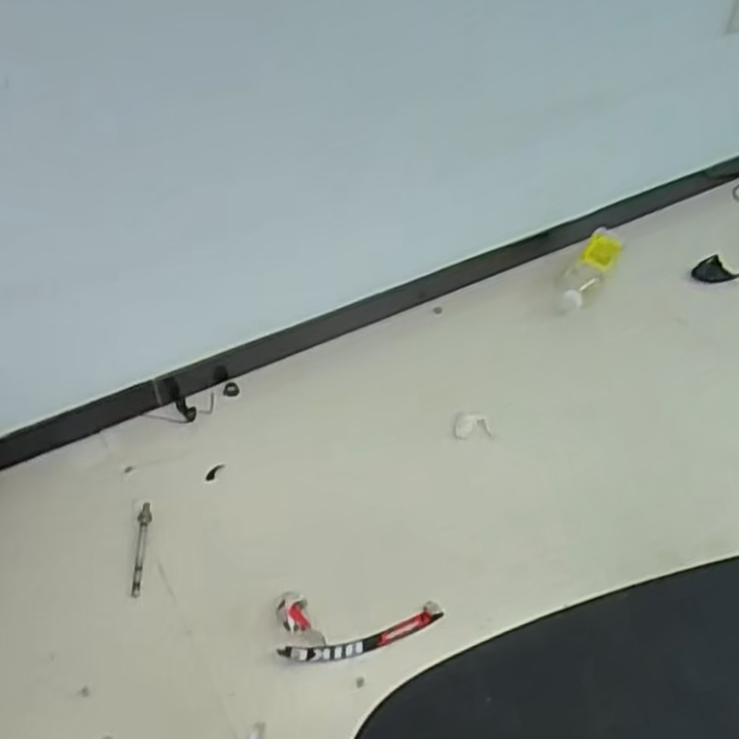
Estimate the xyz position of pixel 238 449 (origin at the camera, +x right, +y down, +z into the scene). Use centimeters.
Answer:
(-15.9, 9.8, 95.3)

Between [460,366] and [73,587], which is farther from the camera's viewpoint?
[460,366]

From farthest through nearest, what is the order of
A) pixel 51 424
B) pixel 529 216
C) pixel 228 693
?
pixel 529 216 → pixel 51 424 → pixel 228 693

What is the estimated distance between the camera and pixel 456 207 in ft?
3.467

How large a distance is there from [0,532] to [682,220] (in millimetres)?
1073

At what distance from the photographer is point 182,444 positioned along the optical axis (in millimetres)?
960

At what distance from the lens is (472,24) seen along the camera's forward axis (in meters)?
0.809

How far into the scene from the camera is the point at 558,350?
1078mm

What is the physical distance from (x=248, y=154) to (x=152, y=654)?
0.496 meters

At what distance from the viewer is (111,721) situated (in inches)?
28.97

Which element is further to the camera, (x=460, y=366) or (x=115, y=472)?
(x=460, y=366)

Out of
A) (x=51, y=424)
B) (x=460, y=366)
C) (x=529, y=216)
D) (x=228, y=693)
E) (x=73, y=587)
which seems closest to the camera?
(x=228, y=693)

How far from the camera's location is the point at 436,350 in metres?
1.067

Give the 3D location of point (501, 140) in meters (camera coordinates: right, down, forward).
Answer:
(0.172, -0.300, 1.023)

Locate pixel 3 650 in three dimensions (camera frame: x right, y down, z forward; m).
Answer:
(-0.364, 0.279, 0.777)

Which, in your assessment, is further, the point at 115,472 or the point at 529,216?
the point at 529,216

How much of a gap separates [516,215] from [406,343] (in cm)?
25.9

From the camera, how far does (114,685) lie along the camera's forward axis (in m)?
0.760

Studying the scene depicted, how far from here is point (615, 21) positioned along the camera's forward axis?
1013mm

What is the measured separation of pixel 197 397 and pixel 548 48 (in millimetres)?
616

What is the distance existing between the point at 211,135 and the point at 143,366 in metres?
0.402

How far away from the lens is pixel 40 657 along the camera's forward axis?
0.771 metres

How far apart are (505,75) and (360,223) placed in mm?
246
